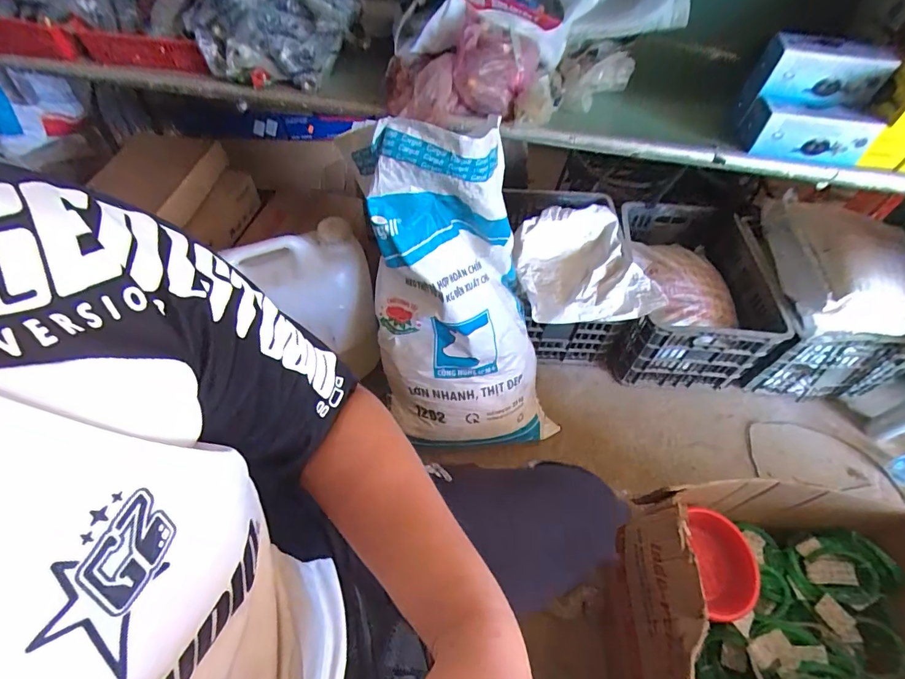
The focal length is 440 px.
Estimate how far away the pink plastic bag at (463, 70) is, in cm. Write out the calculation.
Edge pixels: (386, 75), (536, 75)
True size ≈ 28.1 cm
Size in pixels = 536 - 386 = 150 px
Depth = focal length * true size / size in pixels = 440 * 28.1 / 150 = 82.4 cm
